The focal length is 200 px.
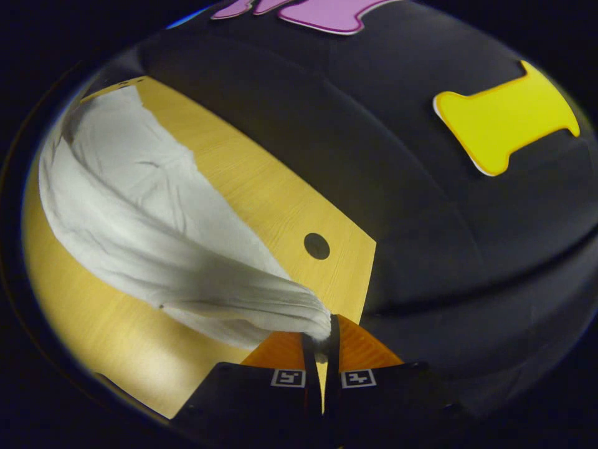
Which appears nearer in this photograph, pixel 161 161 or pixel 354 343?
pixel 354 343

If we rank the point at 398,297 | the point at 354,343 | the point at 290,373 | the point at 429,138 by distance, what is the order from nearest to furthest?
the point at 290,373 < the point at 354,343 < the point at 429,138 < the point at 398,297

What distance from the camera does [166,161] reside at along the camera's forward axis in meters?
0.259

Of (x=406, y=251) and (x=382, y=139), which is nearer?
(x=382, y=139)

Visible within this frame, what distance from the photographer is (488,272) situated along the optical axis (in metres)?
0.314

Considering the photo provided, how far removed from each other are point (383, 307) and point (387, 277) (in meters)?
0.107

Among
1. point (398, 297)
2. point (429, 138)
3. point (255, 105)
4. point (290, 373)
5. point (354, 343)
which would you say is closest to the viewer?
point (290, 373)

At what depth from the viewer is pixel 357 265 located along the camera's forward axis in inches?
14.62

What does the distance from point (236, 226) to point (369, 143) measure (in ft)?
0.829

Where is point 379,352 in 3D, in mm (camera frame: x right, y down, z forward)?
(38, 73, 74)

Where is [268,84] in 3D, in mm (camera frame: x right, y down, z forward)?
(-63, -282, 270)

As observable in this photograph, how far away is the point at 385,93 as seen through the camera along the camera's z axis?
0.207 m

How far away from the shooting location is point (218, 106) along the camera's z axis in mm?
359

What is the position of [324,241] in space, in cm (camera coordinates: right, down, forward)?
(4.6, 3.6, 36.0)

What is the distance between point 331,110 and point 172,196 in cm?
28.4

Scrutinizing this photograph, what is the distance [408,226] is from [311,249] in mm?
218

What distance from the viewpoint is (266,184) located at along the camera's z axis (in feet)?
1.179

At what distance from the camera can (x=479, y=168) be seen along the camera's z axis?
207 mm

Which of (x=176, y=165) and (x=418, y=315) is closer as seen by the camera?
(x=176, y=165)

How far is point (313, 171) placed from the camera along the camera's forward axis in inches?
15.44

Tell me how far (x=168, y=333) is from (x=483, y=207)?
53.6 cm

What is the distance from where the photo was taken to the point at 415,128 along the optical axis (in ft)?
0.747

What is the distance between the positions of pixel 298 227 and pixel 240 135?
27.4cm
